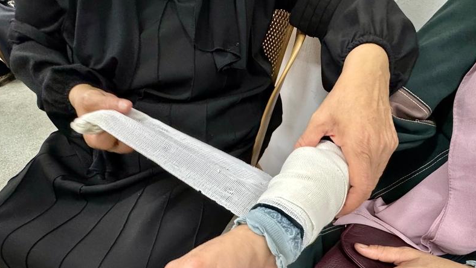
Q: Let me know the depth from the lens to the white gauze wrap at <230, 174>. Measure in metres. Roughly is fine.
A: 0.49 metres
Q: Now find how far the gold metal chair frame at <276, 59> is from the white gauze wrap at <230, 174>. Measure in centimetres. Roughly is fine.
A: 35 centimetres
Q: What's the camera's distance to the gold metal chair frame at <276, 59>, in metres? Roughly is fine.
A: 0.73 metres
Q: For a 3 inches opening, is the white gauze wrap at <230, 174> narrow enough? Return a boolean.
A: true
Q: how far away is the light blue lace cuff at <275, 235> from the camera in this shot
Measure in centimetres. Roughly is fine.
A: 38 centimetres
